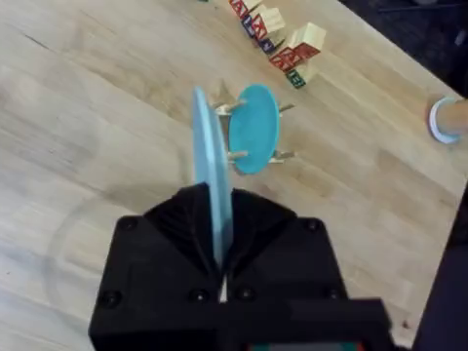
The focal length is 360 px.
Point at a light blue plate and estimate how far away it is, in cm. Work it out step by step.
Position in the image: (254, 120)
Edges: (254, 85), (254, 173)
Size in the image = 173 - 85 = 88 px
Real size ≈ 11.2 cm
Distance = focal length * real size / size in the image = 360 * 11.2 / 88 = 45.8 cm
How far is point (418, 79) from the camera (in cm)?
64.1
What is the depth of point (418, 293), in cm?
62.4
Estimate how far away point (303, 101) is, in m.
0.561
